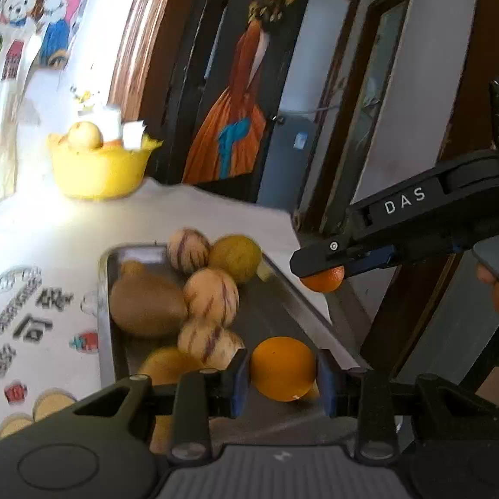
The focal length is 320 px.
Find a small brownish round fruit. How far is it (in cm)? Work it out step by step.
Location: (211, 294)
Edges: (184, 287), (238, 303)
Apparent span = sqrt((238 - 184)**2 + (303 - 287)**2) = 56 px
True span ~ 4.7 cm
Distance from the camera = focal length * true span / apparent span = 320 * 4.7 / 56 = 26.9 cm
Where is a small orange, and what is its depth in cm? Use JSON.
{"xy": [283, 365], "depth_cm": 13.4}
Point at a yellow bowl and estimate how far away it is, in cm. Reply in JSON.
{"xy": [110, 172], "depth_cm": 42.7}
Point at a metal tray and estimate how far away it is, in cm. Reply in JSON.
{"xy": [274, 308], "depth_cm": 32.4}
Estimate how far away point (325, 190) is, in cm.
245.5
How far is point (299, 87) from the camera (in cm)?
211.8
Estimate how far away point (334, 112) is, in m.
2.21
